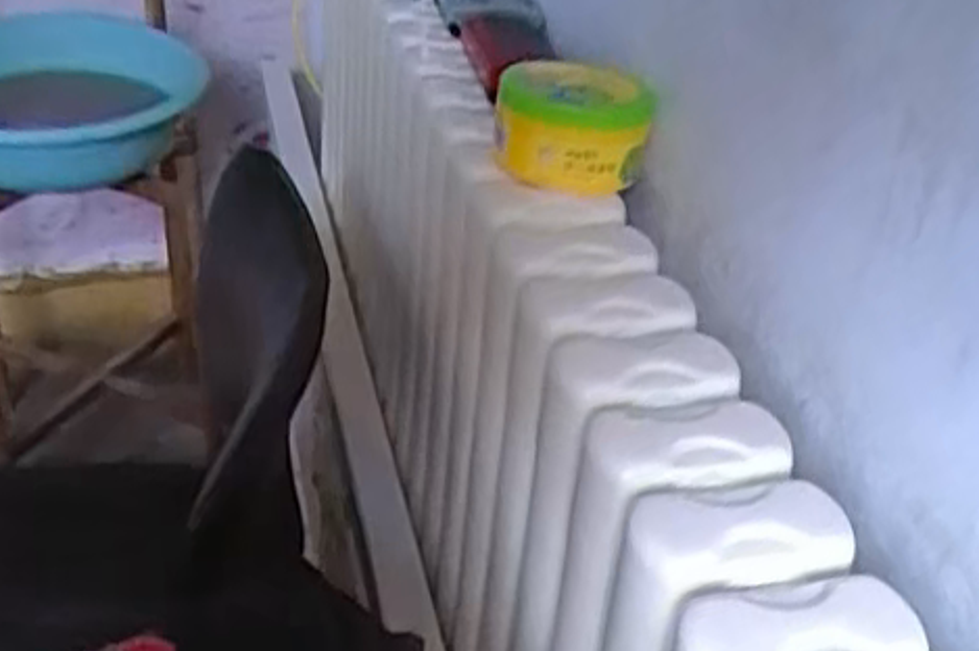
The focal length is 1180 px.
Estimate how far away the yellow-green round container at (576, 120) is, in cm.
77.5
